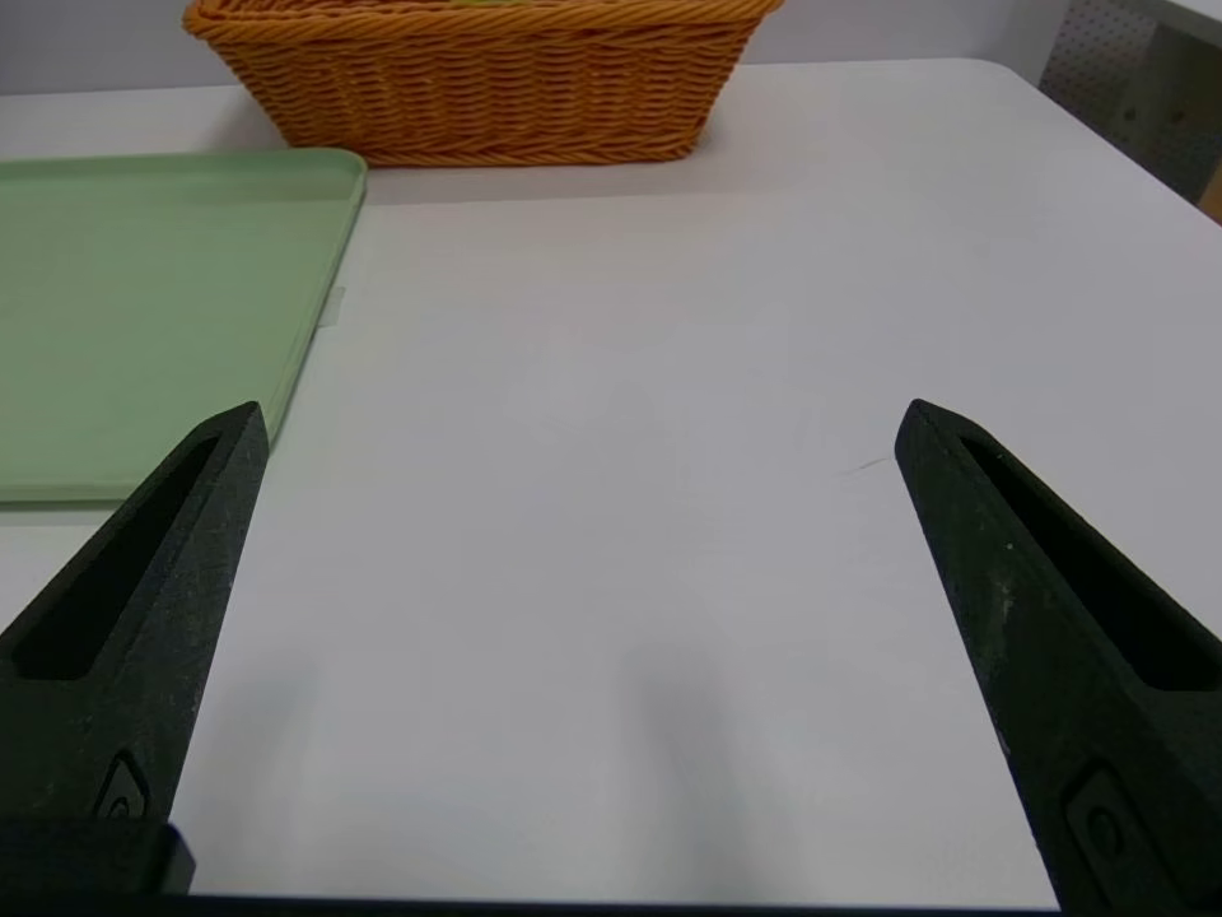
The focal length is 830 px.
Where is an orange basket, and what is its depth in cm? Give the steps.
Location: (407, 80)
Edge pixels: (243, 83), (723, 83)
Apparent size = 723 - 243 = 480 px
Real size ≈ 24.2 cm
Distance = focal length × real size / apparent size = 830 × 24.2 / 480 = 41.8 cm
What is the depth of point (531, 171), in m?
0.448
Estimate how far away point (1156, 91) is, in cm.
75.4
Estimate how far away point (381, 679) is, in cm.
21.6
